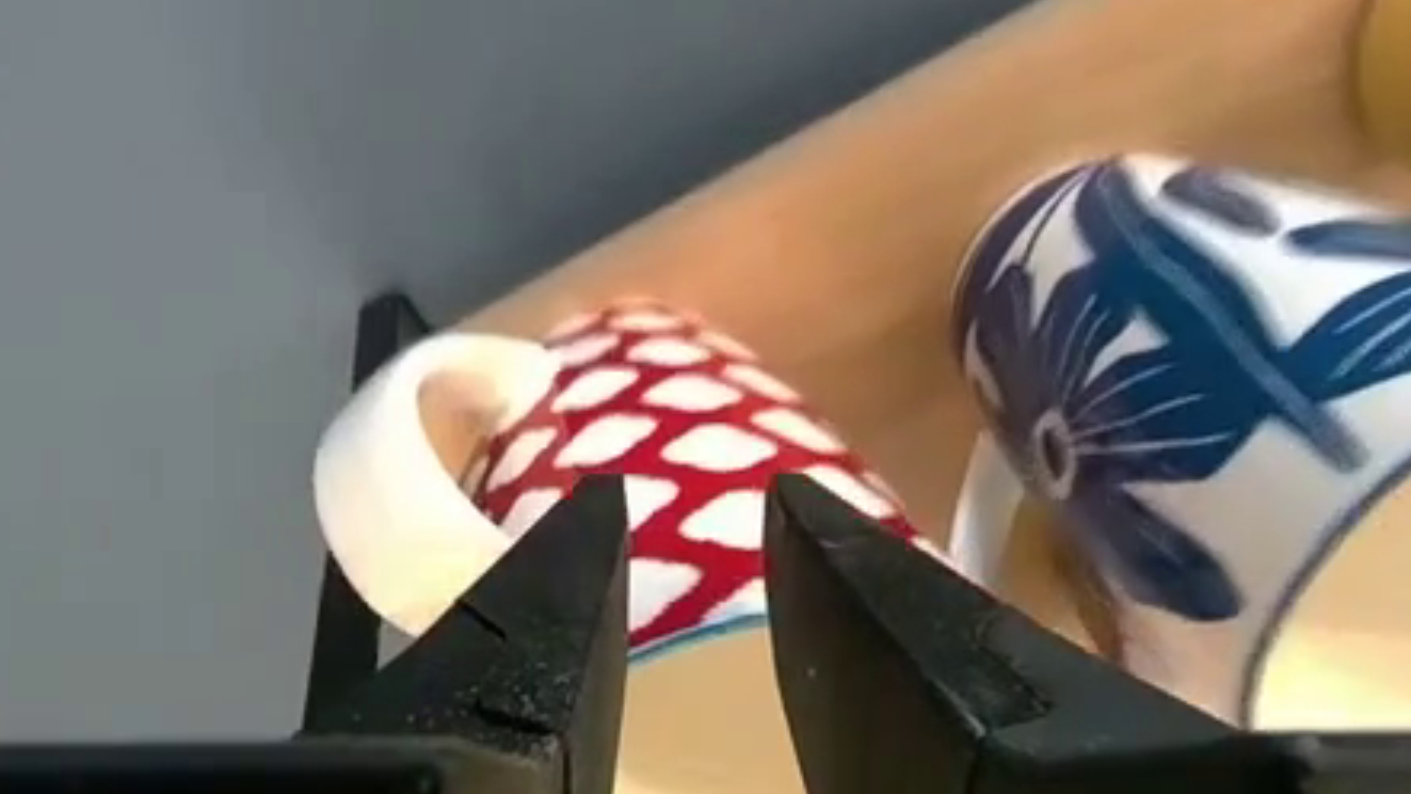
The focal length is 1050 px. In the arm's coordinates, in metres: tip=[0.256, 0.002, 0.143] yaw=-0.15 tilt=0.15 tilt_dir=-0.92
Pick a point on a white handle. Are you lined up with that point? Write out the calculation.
White handle: at (385, 469)
Spot straight below the gripper: (591, 145)
Error right in the picture ~ -0.039 m
Error up in the picture ~ -0.012 m
Picture right, in the arm's axes = (cos(yaw), sin(yaw)) = (cos(-0.15), sin(-0.15)) = (0.989, -0.149)
Picture up, in the arm's axes = (-sin(yaw), cos(yaw)) = (0.149, 0.989)
Move = error right * picture right + error up * picture up = -0.039 * (0.989, -0.149) + (-0.012) * (0.149, 0.989) = (-0.040, -0.006) m
Target = tip + move = (0.256, 0.002) + (-0.040, -0.006) = (0.216, -0.004) m
Length of the move = sqrt((-0.040)**2 + (-0.006)**2) = 0.040 m
Lined up (within 0.02 m)? 0.040 >= 0.02, so no
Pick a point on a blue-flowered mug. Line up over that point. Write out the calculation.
Blue-flowered mug: at (1201, 392)
Spot straight below the gripper: (591, 145)
Error right in the picture ~ 0.080 m
Error up in the picture ~ -0.008 m
Picture right, in the arm's axes = (cos(yaw), sin(yaw)) = (cos(-0.15), sin(-0.15)) = (0.989, -0.149)
Picture up, in the arm's axes = (-sin(yaw), cos(yaw)) = (0.149, 0.989)
Move = error right * picture right + error up * picture up = 0.080 * (0.989, -0.149) + (-0.008) * (0.149, 0.989) = (0.078, -0.020) m
Target = tip + move = (0.256, 0.002) + (0.078, -0.020) = (0.334, -0.018) m
Length of the move = sqrt(0.078**2 + (-0.020)**2) = 0.081 m
Lined up already (within 0.02 m)? 0.081 >= 0.02, so no
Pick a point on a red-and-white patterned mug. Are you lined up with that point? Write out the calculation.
Red-and-white patterned mug: at (673, 459)
Spot straight below the gripper: (591, 145)
Error right in the picture ~ 0.003 m
Error up in the picture ~ -0.018 m
Picture right, in the arm's axes = (cos(yaw), sin(yaw)) = (cos(-0.15), sin(-0.15)) = (0.989, -0.149)
Picture up, in the arm's axes = (-sin(yaw), cos(yaw)) = (0.149, 0.989)
Move = error right * picture right + error up * picture up = 0.003 * (0.989, -0.149) + (-0.018) * (0.149, 0.989) = (0.000, -0.018) m
Target = tip + move = (0.256, 0.002) + (0.000, -0.018) = (0.256, -0.016) m
Length of the move = sqrt(0.000**2 + (-0.018)**2) = 0.018 m
Lined up (within 0.02 m)? 0.018 < 0.02, so yes
